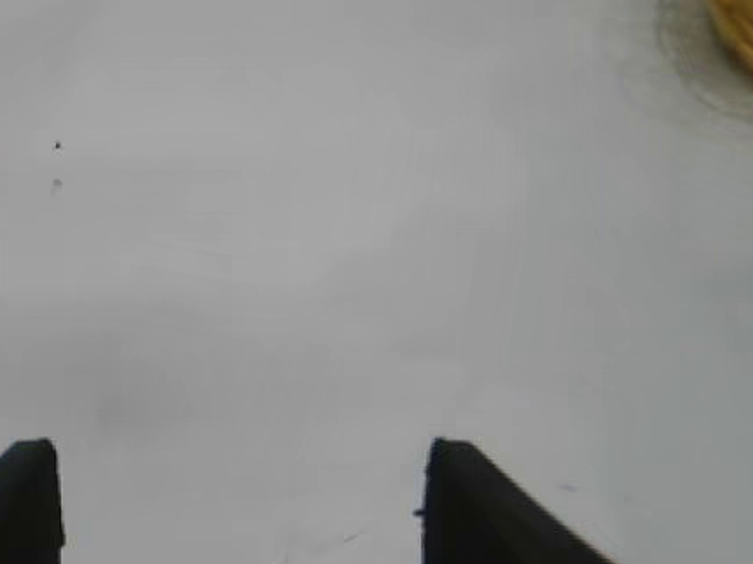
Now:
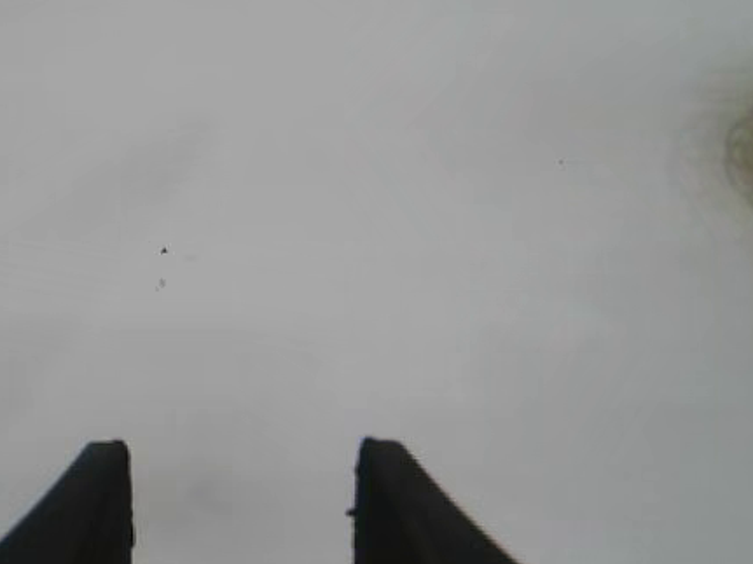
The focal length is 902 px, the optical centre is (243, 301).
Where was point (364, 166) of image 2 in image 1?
[274, 39]
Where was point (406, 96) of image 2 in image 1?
out of view
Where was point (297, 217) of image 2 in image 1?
[202, 100]
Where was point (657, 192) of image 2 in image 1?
[585, 63]
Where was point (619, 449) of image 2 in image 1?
[539, 346]
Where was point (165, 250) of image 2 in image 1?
[57, 146]
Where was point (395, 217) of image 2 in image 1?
[309, 97]
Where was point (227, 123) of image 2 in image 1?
out of view
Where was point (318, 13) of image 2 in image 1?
out of view
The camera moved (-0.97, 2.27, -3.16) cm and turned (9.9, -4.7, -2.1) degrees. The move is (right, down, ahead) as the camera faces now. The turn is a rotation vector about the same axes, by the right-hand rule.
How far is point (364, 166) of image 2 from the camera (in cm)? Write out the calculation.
In image 1: (274, 39)
Lens distortion: small
Corrected for the turn = (274, 39) rotated by (-9.9, 4.7, 2.1) degrees = (353, 203)
Shift in y = 203 - 166 = 37 px
Pixels from centre = 203 - 301 = -98 px
Depth = (focal length × move down - pixels from centre × move ahead) / shift = (902 × 2.27 - (-98) × (-3.16)) / 37 = (2047.54 - 309.68) / 37 = 1737.86 / 37 = 47.0 cm
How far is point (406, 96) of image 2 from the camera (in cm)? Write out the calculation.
In image 1: out of view, so can't triangulate
Depth by eye ≈ 50.8 cm
